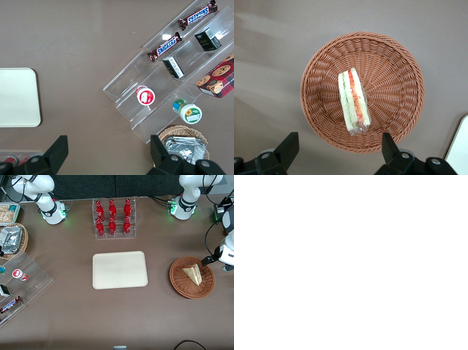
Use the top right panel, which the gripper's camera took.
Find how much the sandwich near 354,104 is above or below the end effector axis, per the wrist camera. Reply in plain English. Offset is 0.1 centimeters up.
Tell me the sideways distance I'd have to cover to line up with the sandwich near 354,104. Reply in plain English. About 1.8 centimeters to the right, I think.
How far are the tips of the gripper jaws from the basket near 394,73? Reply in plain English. The gap is 25.7 centimeters.
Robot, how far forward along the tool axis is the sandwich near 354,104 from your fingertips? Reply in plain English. 12.9 centimeters in the pointing direction.
